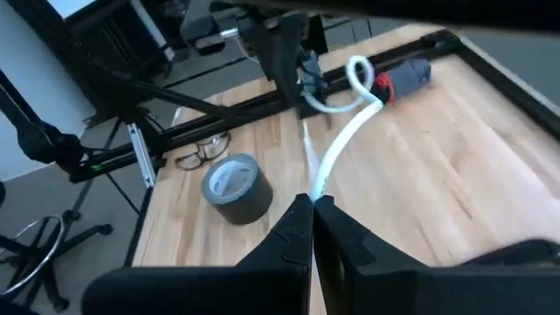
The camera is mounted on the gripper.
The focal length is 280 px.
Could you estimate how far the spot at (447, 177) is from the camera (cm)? About 43 cm
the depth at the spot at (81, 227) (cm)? About 181 cm
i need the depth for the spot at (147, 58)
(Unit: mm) About 2740 mm
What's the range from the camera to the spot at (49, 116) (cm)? About 250 cm
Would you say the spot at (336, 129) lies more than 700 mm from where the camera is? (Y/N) N
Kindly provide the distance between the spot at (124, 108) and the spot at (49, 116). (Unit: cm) About 258 cm
